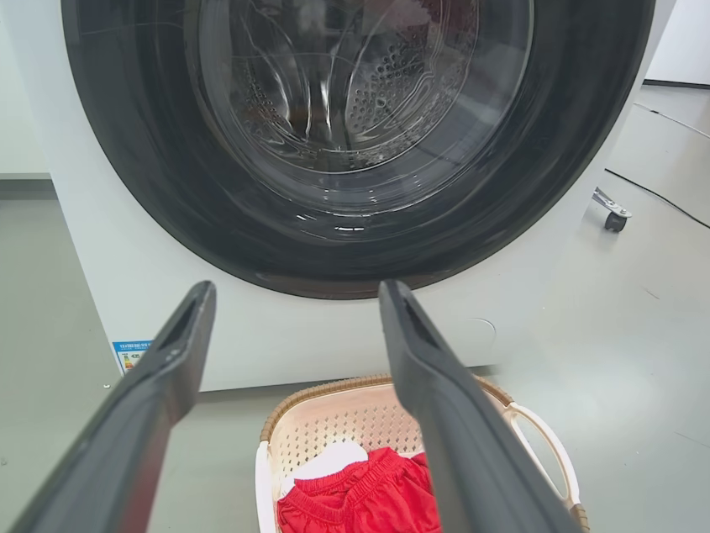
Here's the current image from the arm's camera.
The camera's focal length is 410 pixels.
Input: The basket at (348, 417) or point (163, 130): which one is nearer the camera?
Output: Point (163, 130) is nearer.
